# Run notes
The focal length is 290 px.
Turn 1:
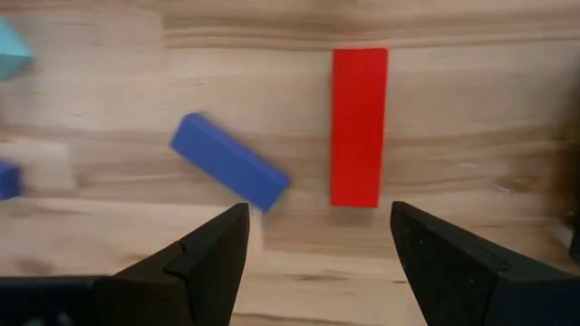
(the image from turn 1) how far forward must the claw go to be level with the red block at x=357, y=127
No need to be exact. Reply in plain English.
The red block at x=357, y=127 lies ahead of the gripper tips, along the gripper axis, by 7 centimetres.
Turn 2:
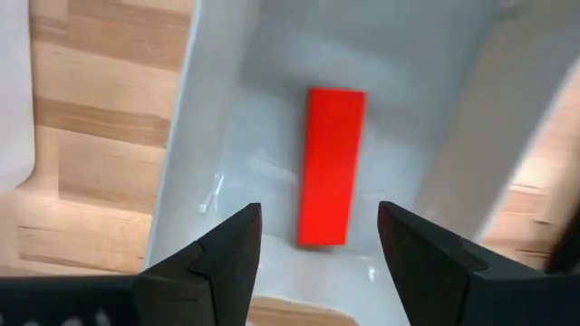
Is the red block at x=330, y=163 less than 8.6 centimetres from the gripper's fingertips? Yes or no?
Yes.
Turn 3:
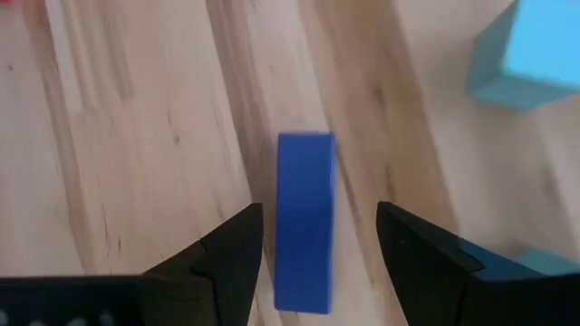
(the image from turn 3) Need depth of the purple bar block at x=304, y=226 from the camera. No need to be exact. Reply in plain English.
The distance between the lens and the purple bar block at x=304, y=226 is 12 centimetres.
